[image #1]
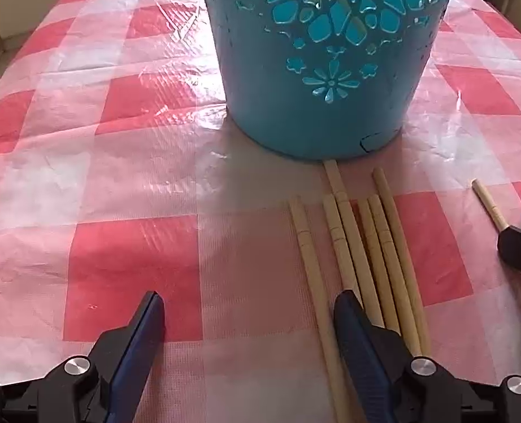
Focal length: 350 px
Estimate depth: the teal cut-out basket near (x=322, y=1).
10 centimeters.
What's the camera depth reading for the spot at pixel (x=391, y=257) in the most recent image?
The depth is 14 centimeters.
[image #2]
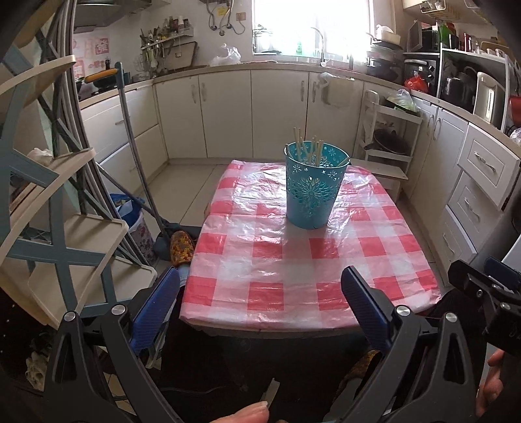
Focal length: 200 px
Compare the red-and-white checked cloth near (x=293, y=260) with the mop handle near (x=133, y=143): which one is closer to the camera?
the red-and-white checked cloth
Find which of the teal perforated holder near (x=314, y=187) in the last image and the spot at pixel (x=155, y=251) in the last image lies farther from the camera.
The spot at pixel (x=155, y=251) in the last image is farther.
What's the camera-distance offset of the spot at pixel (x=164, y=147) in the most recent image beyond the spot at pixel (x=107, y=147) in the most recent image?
Just about 60 centimeters.
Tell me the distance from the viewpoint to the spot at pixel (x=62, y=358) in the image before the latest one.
It's 11 centimeters away.
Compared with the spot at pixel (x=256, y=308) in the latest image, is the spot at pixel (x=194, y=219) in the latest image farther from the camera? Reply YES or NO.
YES
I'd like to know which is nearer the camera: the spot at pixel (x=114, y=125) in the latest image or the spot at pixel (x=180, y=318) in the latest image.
The spot at pixel (x=180, y=318) in the latest image is nearer the lens.
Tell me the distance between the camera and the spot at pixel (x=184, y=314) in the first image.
About 13 centimeters.
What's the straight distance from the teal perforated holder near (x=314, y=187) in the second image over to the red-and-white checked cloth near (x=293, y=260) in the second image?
I get 14 centimeters.
